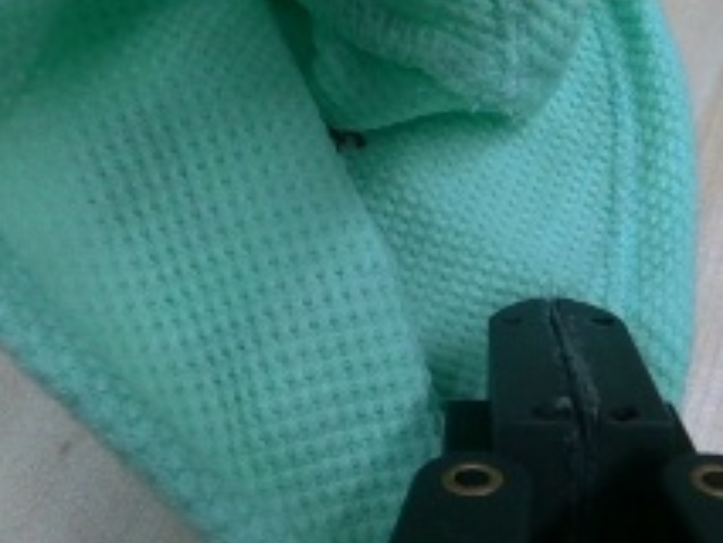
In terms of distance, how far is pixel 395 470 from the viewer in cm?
8.7

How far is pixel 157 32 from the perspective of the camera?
0.332 feet

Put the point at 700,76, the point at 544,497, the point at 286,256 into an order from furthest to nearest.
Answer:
the point at 700,76
the point at 286,256
the point at 544,497

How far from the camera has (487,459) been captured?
0.072m

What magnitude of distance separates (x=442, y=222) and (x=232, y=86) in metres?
0.032

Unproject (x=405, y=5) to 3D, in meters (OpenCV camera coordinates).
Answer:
(0.006, -0.034, 0.096)

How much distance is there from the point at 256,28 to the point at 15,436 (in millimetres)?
65

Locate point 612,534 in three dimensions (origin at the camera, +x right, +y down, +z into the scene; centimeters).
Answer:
(2.7, 2.8, 7.3)

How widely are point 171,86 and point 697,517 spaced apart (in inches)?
3.17

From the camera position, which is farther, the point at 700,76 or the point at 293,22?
the point at 700,76

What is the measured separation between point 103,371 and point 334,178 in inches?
1.43

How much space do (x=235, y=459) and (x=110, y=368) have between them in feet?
0.060

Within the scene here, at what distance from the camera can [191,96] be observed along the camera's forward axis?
0.100m

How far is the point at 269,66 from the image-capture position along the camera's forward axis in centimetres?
10.2

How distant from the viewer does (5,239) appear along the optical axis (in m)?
0.094

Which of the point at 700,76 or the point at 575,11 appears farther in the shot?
the point at 700,76

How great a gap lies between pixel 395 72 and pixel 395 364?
4.0cm

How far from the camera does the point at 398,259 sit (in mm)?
98

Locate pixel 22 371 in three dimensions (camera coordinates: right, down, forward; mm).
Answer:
(-44, 13, 104)

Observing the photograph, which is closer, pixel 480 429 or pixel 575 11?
pixel 480 429

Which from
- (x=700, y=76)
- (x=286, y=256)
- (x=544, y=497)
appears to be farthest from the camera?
(x=700, y=76)

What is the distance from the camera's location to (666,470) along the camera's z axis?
0.222 feet

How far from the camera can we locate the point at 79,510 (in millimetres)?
105
